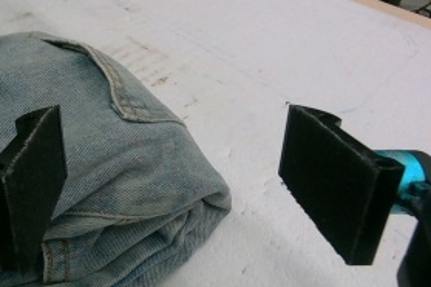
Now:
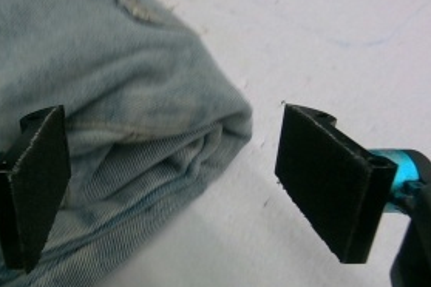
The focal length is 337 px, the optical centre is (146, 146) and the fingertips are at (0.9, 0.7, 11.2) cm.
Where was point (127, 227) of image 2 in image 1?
out of view
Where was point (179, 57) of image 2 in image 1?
[164, 150]
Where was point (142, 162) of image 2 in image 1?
[133, 237]
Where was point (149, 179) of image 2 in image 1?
[139, 251]
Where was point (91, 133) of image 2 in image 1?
[88, 219]
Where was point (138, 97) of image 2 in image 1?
[127, 190]
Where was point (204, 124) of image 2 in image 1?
[186, 205]
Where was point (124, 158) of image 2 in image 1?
[117, 234]
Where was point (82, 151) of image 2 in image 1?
[80, 233]
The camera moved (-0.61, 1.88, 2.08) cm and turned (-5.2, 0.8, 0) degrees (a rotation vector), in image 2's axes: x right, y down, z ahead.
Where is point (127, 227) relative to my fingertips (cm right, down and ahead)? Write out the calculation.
In image 1: out of view, so can't triangulate
Estimated depth ≈ 12.3 cm
Right of the camera = (x − centre x) × depth ÷ focal length = (127 − 146) × 12.3 ÷ 337 = -0.7 cm
Down from the camera = (y − centre y) × depth ÷ focal length = (227 − 146) × 12.3 ÷ 337 = 3.0 cm
From the fingertips = (right, down, depth) − fingertips = (-0.7, 3.0, 12.3) − (0.9, 0.7, 11.2) = (-1.6, 2.3, 1.1) cm
Between the fingers? no
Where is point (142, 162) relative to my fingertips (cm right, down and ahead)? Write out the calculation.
In image 1: (133, 237)
Lens distortion: small
Corrected for the turn = (133, 237) rotated by (5.2, -0.8, 0) degrees = (129, 205)
Disparity in y = 205 − 162 = 43 px
Pixels from centre = 205 − 146 = 59 px
Depth = (focal length × move down − pixels from centre × move ahead) ÷ disparity = (337 × 1.88 − 59 × 2.08) ÷ 43 = (633.56 − 122.72) ÷ 43 = 510.84 ÷ 43 = 11.9 cm
Right of the camera = (x − centre x) × depth ÷ focal length = (142 − 146) × 11.9 ÷ 337 = -0.1 cm
Down from the camera = (y − centre y) × depth ÷ focal length = (162 − 146) × 11.9 ÷ 337 = 0.6 cm
From the fingertips = (right, down, depth) − fingertips = (-0.1, 0.6, 11.9) − (0.9, 0.7, 11.2) = (-1.0, -0.1, 0.7) cm
Between the fingers? maybe
